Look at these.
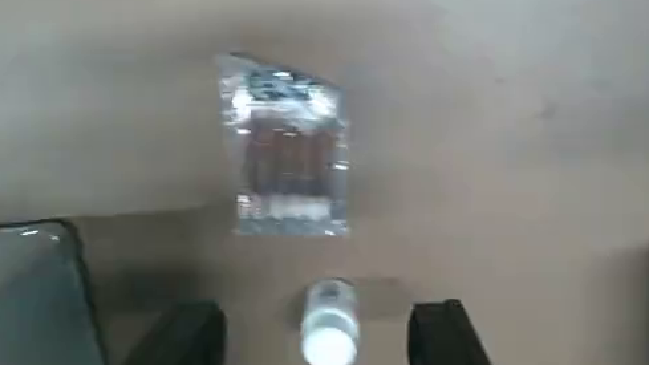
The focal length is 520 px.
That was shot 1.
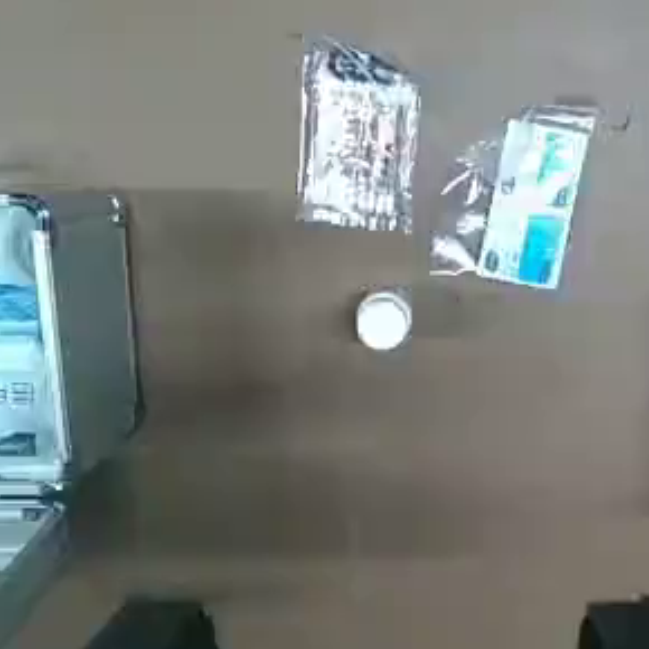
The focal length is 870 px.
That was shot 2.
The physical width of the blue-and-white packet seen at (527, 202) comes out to 7.9 cm.
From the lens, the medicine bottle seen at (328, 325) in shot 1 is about 29.9 cm away.
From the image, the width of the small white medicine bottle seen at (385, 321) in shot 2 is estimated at 3.4 cm.
